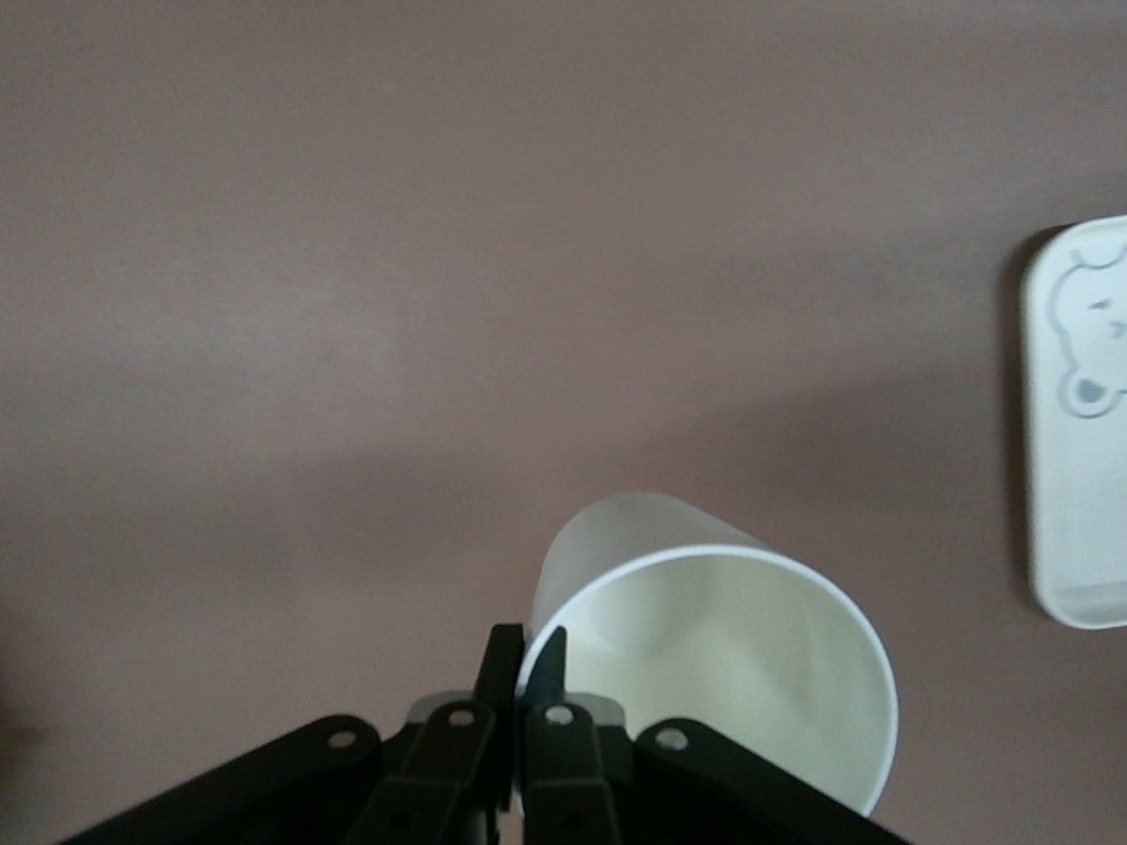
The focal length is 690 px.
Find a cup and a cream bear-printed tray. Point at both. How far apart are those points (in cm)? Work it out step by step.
Cup: pixel (694, 624), depth ≈ 22.1 cm
Cream bear-printed tray: pixel (1075, 307), depth ≈ 35.3 cm
Offset in the image plane ≈ 25.7 cm
Depth offset = 35.3 - 22.1 = 13.2 cm
Total distance = sqrt(offset in the image plane^2 + depth offset^2) = sqrt(25.7^2 + 13.2^2) = 28.9 cm
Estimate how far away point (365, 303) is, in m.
0.36
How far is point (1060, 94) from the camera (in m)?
0.34
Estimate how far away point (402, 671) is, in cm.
39.8
